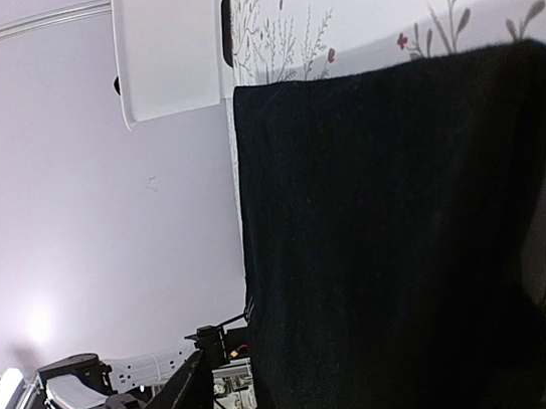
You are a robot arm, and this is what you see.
Taking depth into account, pixel column 315, row 245 and pixel column 48, row 147 are 85 cm apart.
Pixel column 49, row 386 sits 39 cm from the camera.
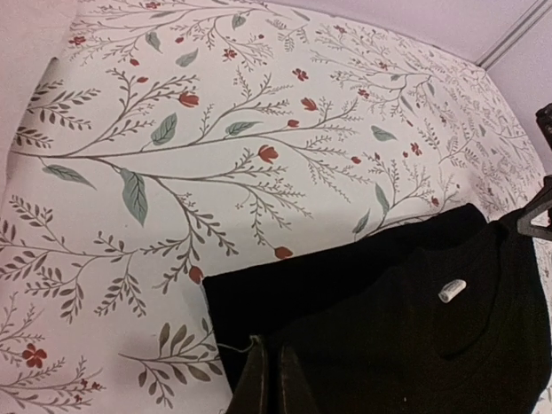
Taking depth into account, pixel column 74, row 400 and pixel column 265, row 88 are 26 cm apart.
Pixel column 185, row 327 sits 15 cm from the camera.
